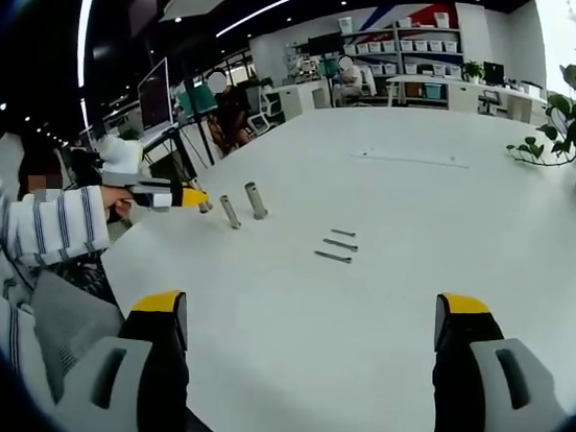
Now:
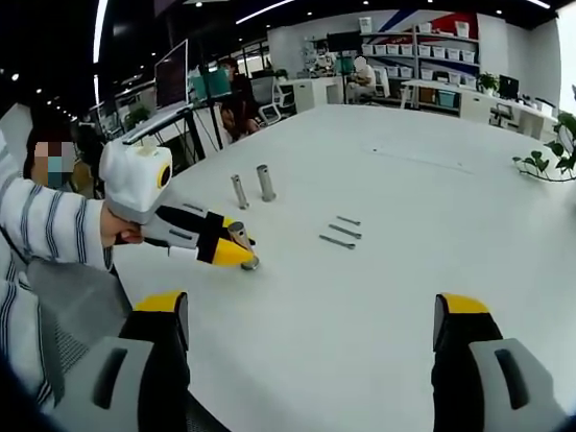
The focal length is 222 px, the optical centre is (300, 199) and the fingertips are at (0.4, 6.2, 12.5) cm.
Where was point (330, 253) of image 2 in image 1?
[327, 268]
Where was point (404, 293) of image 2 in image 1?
[405, 303]
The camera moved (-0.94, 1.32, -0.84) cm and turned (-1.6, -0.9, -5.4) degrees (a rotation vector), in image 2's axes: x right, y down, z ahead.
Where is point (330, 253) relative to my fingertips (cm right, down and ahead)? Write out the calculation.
Match in image 1: (327, 268)
Lens distortion: too large to triangulate
Depth ≈ 27.6 cm
Right of the camera ≈ 3.9 cm
Down from the camera ≈ 6.9 cm
From the fingertips = (right, down, depth) − fingertips = (3.9, 6.9, 27.6) − (0.4, 6.2, 12.5) = (3.5, 0.7, 15.1) cm
Between the fingers? no
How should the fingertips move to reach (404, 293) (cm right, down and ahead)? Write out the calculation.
Match in image 1: (405, 303)
Lens distortion: too large to triangulate
Depth ≈ 20.7 cm
Right of the camera ≈ 11.3 cm
Down from the camera ≈ 10.3 cm
From the fingertips = (right, down, depth) − fingertips = (11.3, 10.3, 20.7) − (0.4, 6.2, 12.5) = (10.9, 4.1, 8.2) cm
Between the fingers? no
